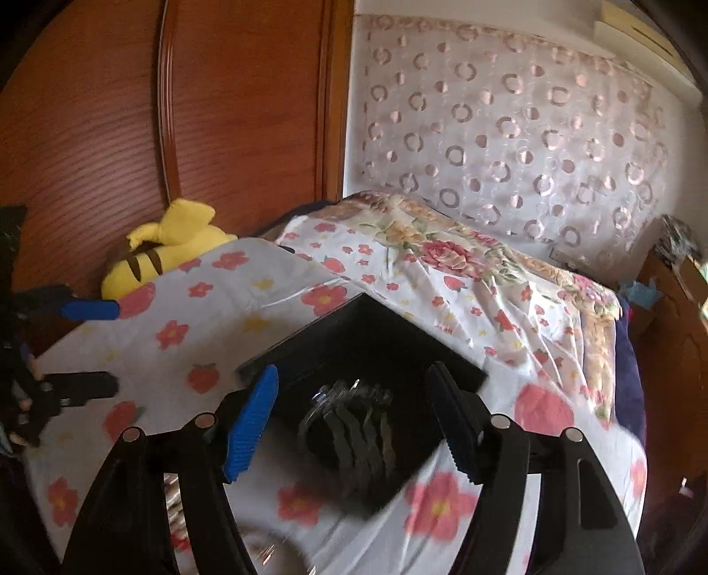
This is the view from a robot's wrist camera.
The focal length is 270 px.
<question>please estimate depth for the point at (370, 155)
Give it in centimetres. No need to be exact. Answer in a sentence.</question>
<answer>The estimated depth of the point at (370, 155) from the camera is 195 cm.</answer>
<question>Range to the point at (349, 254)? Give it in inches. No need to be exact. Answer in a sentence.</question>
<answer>The point at (349, 254) sits 35 in from the camera.</answer>
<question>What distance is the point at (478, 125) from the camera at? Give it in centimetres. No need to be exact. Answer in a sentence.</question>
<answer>The camera is separated from the point at (478, 125) by 139 cm.</answer>
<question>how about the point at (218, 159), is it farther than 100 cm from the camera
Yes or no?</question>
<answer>no</answer>
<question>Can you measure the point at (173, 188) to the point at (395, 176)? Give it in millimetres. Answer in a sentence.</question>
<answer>The distance separating the point at (173, 188) and the point at (395, 176) is roughly 1676 mm.</answer>
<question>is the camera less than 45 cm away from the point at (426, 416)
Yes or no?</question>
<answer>yes</answer>
